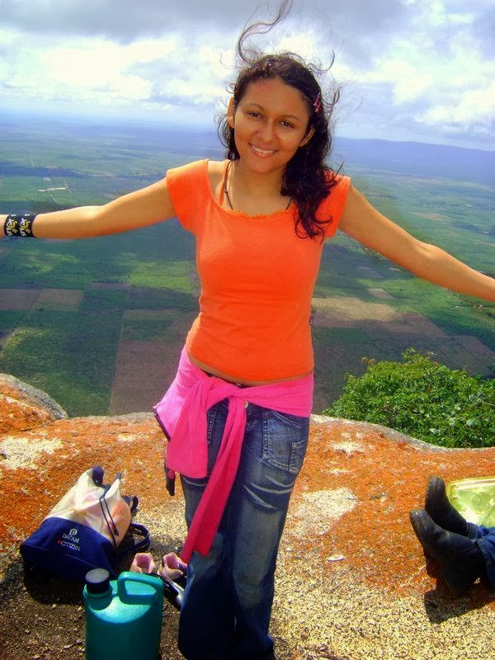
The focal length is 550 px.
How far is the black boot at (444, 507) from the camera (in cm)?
315.8
